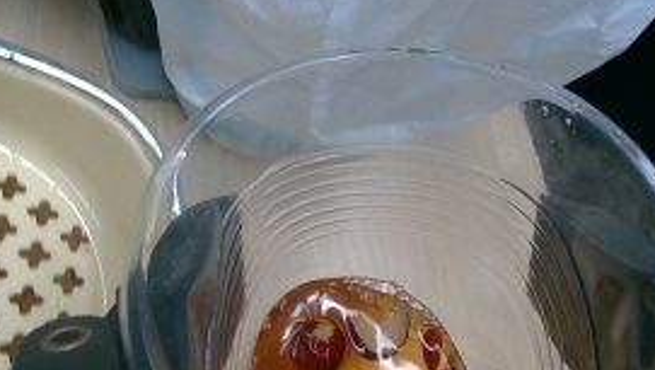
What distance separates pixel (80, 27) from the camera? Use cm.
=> 30.6 cm.
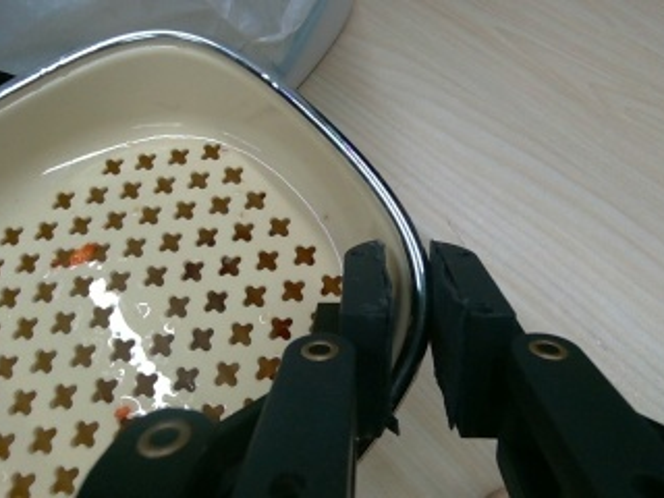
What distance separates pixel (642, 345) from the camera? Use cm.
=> 20.7 cm.
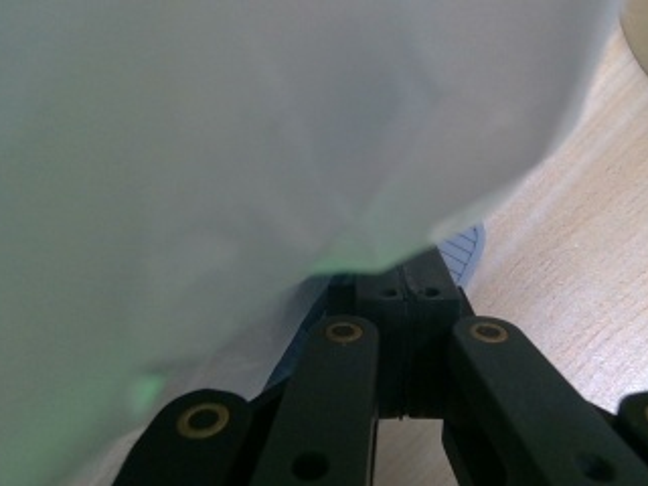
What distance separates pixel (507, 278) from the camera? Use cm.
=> 11.4 cm.
